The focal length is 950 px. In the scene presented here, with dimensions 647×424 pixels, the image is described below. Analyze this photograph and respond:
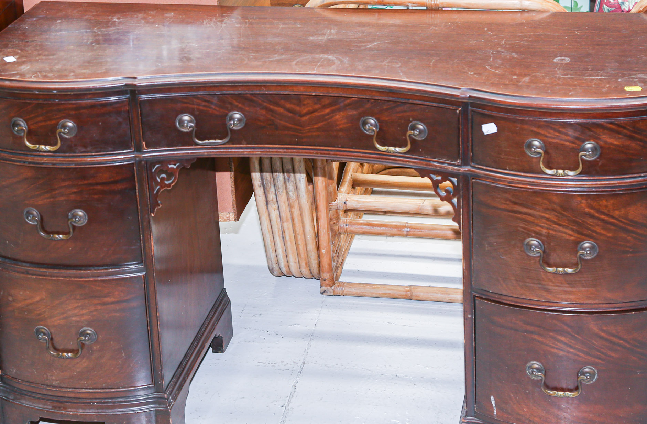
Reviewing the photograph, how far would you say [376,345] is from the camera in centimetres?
269

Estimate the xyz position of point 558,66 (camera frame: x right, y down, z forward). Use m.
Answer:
(0.47, -0.29, 1.92)

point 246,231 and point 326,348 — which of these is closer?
point 326,348

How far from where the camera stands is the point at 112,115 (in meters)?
1.98

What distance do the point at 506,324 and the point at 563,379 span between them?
0.17 m

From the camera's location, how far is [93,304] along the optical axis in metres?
2.16

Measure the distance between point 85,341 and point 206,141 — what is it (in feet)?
1.88

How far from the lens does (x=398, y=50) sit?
6.69ft

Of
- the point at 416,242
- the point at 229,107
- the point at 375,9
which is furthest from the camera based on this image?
the point at 416,242

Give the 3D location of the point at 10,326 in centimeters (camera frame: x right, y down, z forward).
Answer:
(-73, 27, 222)

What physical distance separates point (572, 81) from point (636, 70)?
0.14m

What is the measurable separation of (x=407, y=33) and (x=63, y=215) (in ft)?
2.84

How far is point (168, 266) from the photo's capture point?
2250mm

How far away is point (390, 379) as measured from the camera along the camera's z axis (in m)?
2.54

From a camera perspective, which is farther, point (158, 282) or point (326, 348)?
point (326, 348)

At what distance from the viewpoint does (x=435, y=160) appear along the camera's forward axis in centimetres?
191

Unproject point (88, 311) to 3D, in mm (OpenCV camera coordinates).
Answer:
(-539, 229, 2172)

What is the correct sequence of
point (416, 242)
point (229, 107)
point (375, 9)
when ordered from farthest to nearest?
point (416, 242)
point (375, 9)
point (229, 107)

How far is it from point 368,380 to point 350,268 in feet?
1.96

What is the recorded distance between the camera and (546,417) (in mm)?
2061

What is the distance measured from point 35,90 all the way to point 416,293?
4.47 ft

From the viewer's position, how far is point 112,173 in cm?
203
